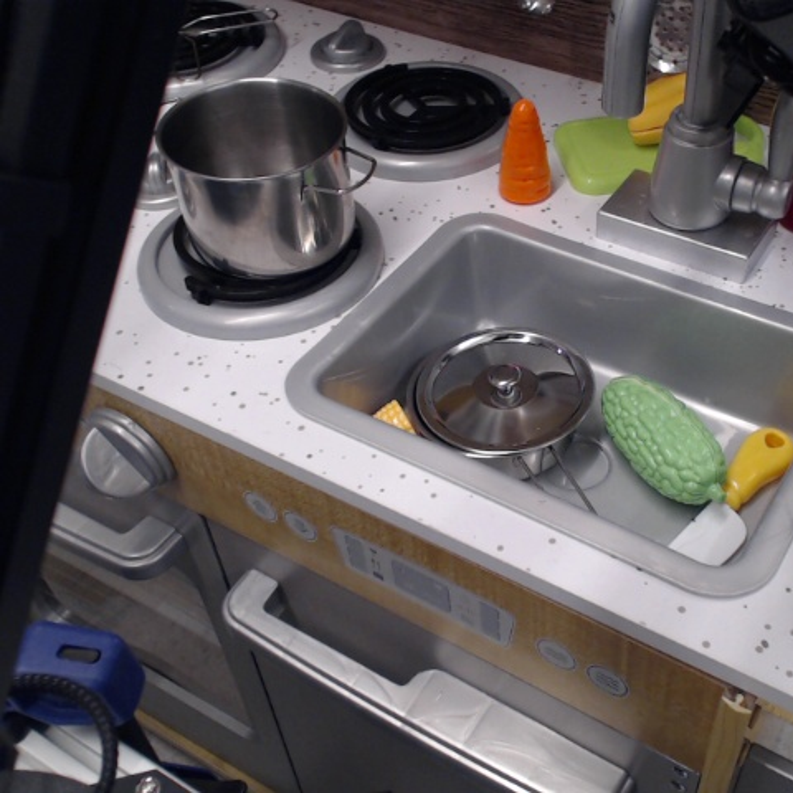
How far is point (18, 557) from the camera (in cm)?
18.4
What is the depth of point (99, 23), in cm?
14.5
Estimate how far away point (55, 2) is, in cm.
13.9
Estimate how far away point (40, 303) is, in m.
0.161
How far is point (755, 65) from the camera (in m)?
0.468
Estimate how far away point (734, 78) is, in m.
0.477
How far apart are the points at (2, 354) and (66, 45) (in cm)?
5.0
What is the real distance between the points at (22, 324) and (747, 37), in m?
0.385
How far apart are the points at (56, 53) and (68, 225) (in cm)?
2.7
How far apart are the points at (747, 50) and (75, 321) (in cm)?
37.7
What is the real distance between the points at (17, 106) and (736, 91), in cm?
39.7
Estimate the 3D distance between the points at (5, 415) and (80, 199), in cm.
3.9
